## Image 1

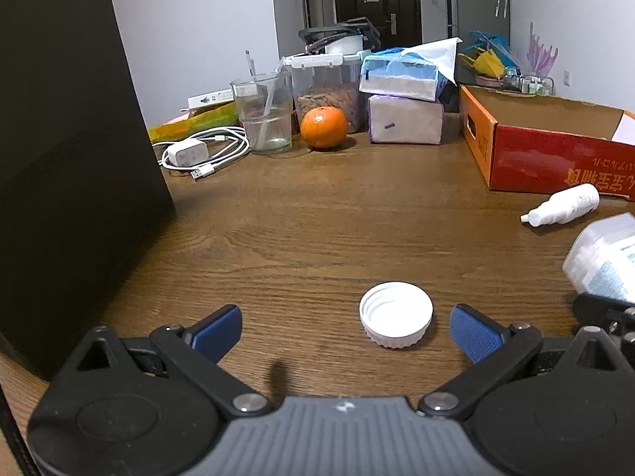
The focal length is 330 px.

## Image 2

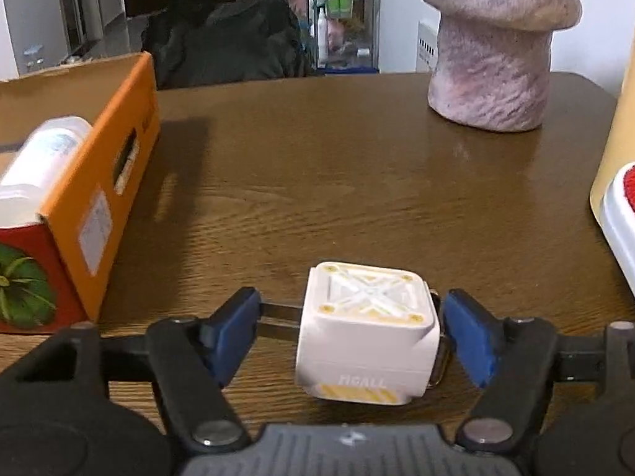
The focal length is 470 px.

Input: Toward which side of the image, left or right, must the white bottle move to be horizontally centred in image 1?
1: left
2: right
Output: 1: left
